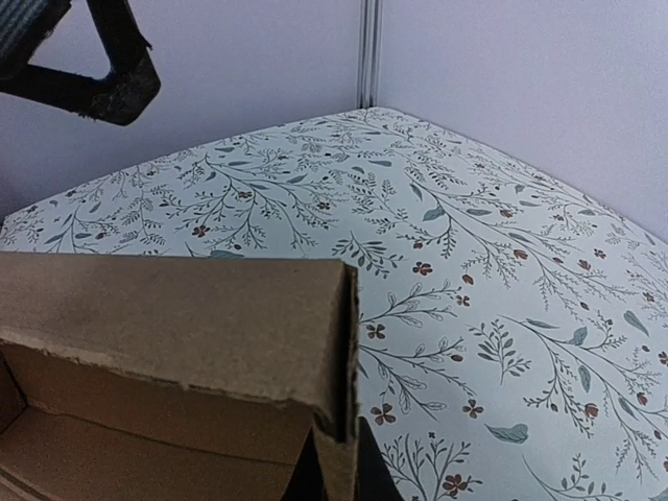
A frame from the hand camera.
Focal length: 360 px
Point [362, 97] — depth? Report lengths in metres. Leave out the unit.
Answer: 0.710
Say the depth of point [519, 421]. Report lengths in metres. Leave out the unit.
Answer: 0.178
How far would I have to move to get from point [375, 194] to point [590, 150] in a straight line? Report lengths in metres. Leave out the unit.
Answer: 0.322
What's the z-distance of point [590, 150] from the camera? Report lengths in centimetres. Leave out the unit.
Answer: 39.7
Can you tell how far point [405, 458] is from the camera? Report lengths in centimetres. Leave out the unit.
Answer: 16.5
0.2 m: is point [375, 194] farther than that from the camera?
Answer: yes
